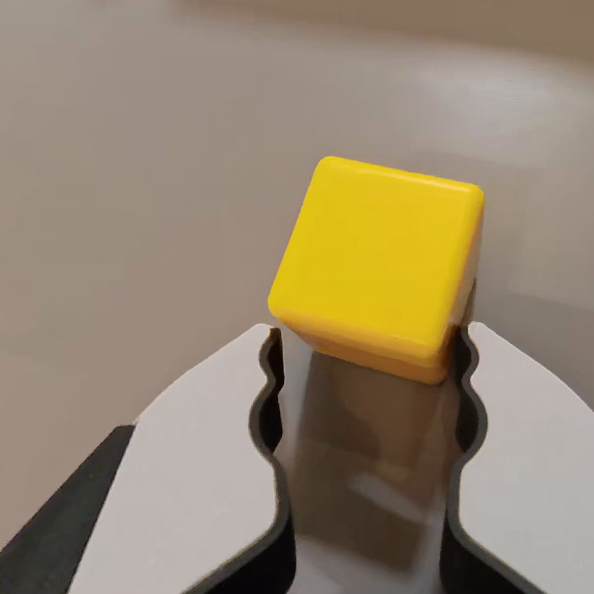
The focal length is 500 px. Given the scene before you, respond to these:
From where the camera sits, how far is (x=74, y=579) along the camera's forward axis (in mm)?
67

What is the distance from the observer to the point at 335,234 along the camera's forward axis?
117 millimetres

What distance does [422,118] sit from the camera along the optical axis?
0.559 ft

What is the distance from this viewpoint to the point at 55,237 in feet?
0.66

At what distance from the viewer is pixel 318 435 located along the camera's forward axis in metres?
0.14

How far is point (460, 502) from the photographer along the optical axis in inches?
2.75

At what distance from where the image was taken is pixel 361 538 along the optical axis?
0.13 m

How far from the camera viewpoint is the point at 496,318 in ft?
0.46

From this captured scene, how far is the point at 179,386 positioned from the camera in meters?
0.11
